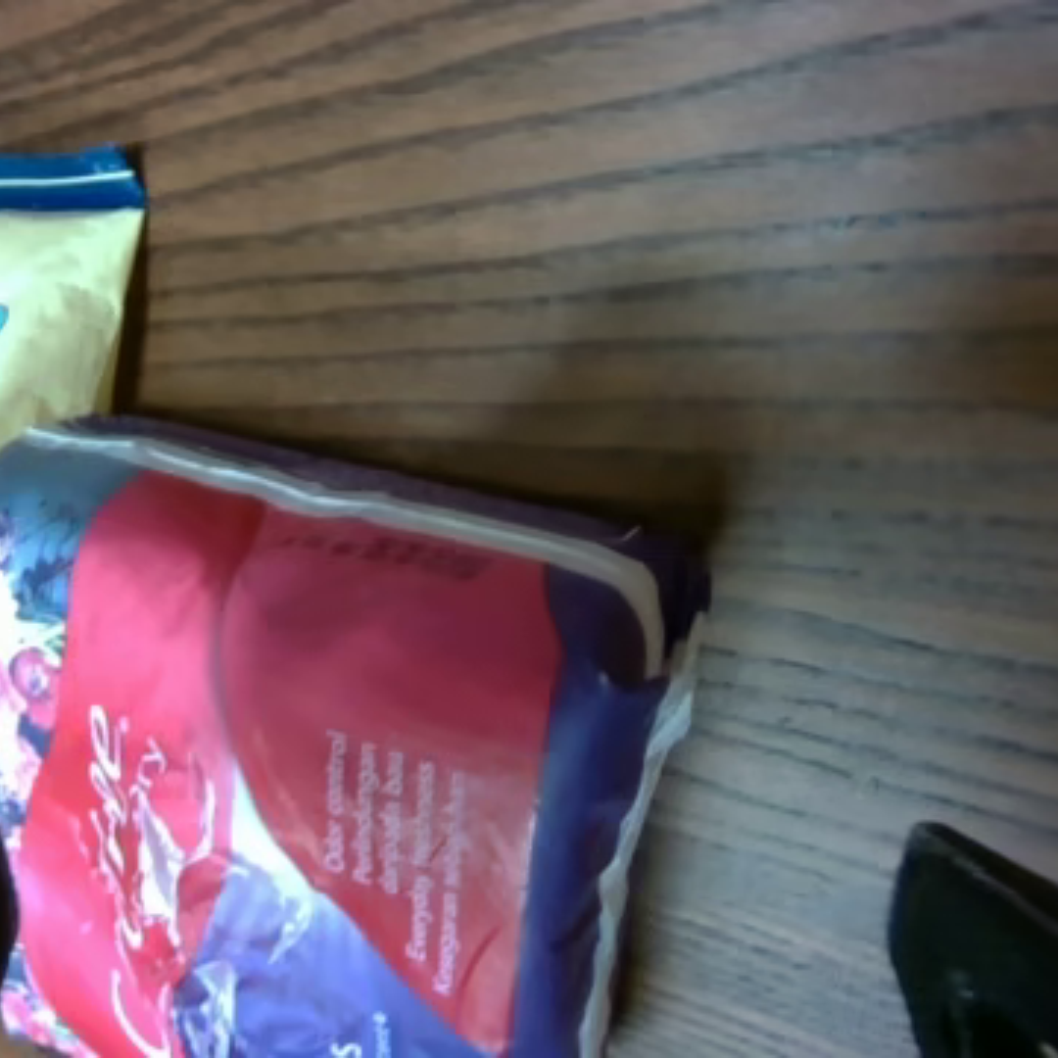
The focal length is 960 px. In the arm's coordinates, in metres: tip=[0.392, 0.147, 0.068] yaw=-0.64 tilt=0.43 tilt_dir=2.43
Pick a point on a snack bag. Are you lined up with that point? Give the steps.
Snack bag: at (310, 674)
Spot straight below the gripper: (518, 761)
Error right in the picture: about -0.028 m
Error up in the picture: about 0.004 m
Picture right, in the arm's axes = (cos(yaw), sin(yaw)) = (cos(-0.64), sin(-0.64)) = (0.802, -0.597)
Picture up, in the arm's axes = (-sin(yaw), cos(yaw)) = (0.597, 0.802)
Move = error right * picture right + error up * picture up = -0.028 * (0.802, -0.597) + 0.004 * (0.597, 0.802) = (-0.020, 0.020) m
Target = tip + move = (0.392, 0.147) + (-0.020, 0.020) = (0.372, 0.167) m
Distance to move = sqrt((-0.020)^2 + 0.020^2) = 0.028 m
Lined up (within 0.02 m)? 0.028 >= 0.02, so no
